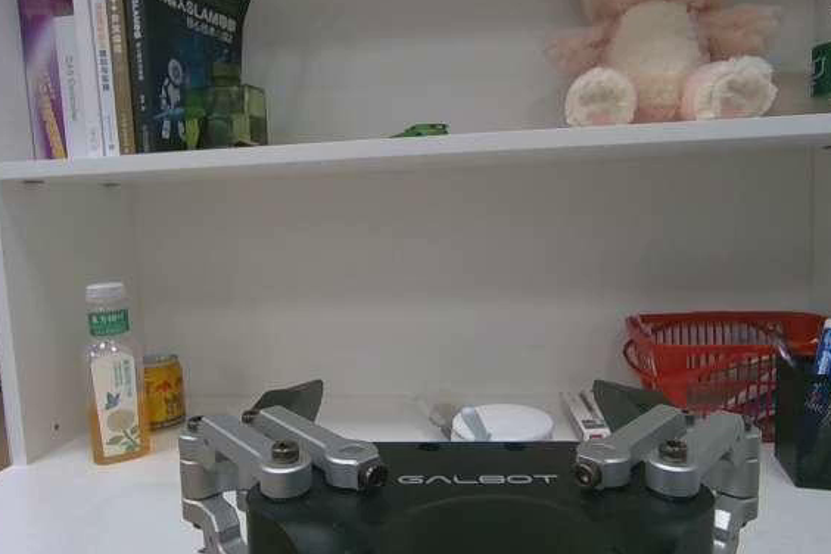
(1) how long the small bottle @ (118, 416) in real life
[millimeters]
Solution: around 205 millimetres
